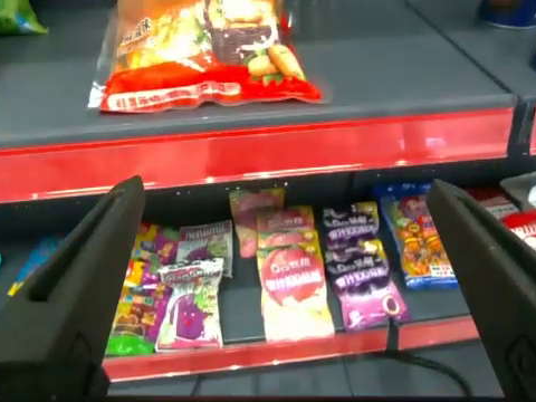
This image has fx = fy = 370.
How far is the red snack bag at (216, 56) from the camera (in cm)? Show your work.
Physical size ≈ 14.8 cm
Endpoints: (114, 56), (296, 56)
Size in pixels = 296 - 114 = 182 px
Depth = focal length · physical size / size in pixels = 370 · 14.8 / 182 = 30.1 cm
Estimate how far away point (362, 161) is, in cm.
29.7
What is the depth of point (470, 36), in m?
0.383
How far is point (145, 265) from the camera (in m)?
0.669
